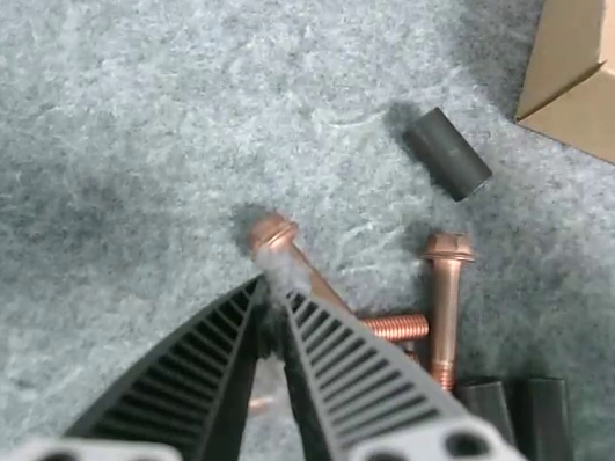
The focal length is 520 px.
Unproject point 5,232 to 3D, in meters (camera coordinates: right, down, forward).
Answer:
(-0.100, 0.001, 0.173)

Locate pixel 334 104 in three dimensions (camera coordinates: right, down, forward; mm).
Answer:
(10, -49, 202)

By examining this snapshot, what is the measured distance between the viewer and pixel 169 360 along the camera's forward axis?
0.325ft

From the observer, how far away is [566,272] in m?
0.205

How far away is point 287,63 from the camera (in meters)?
0.202

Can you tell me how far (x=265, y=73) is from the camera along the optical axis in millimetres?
199

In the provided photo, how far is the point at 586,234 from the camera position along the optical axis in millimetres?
209

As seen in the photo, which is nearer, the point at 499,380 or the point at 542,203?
the point at 499,380

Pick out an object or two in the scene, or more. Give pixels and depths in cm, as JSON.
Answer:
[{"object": "copper bolt", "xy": [272, 236], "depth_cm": 17.7}, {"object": "lone black sleeve", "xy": [448, 153], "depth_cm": 19.1}]

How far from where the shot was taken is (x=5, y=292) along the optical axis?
0.559 feet

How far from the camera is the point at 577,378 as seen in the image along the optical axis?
0.196 meters

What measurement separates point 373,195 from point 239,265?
57 millimetres

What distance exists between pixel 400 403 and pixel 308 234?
0.109 meters

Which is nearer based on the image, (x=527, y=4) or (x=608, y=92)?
(x=608, y=92)

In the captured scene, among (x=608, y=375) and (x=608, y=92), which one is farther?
(x=608, y=375)

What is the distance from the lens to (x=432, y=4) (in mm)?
218

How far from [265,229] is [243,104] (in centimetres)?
5.1

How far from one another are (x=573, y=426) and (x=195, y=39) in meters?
0.199
